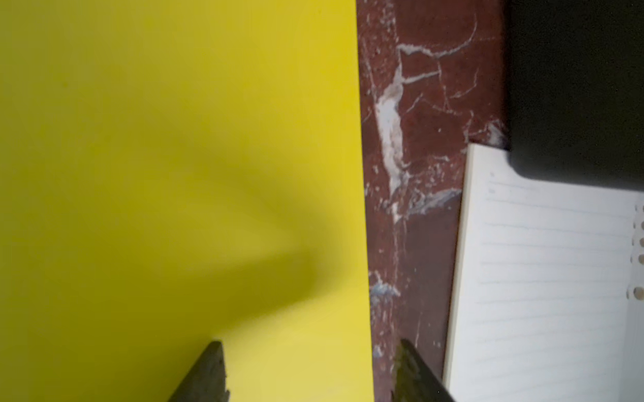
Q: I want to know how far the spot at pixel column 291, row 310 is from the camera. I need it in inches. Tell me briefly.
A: Along the camera's viewing axis, the spot at pixel column 291, row 310 is 4.6 in out.
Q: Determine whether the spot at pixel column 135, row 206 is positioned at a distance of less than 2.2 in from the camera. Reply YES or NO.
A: NO.
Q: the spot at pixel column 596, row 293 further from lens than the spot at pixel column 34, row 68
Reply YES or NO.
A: YES.
